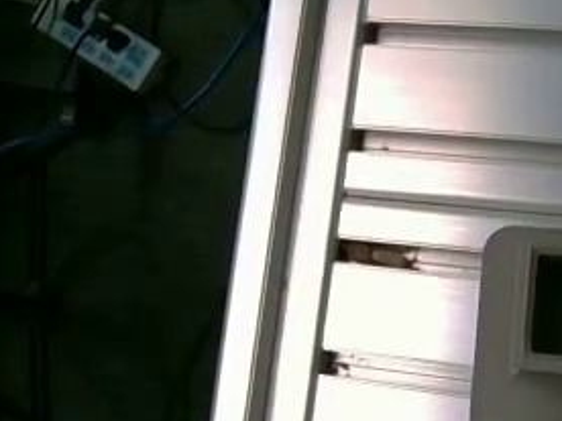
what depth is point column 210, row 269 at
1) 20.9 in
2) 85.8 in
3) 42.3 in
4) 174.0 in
3)
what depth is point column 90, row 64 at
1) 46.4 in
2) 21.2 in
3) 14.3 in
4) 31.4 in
1)
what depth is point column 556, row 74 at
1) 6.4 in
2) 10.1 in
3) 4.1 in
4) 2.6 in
2)
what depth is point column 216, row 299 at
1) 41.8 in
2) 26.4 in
1)
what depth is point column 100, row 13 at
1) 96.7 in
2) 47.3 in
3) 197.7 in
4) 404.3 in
2)
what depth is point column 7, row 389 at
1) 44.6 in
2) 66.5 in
1)
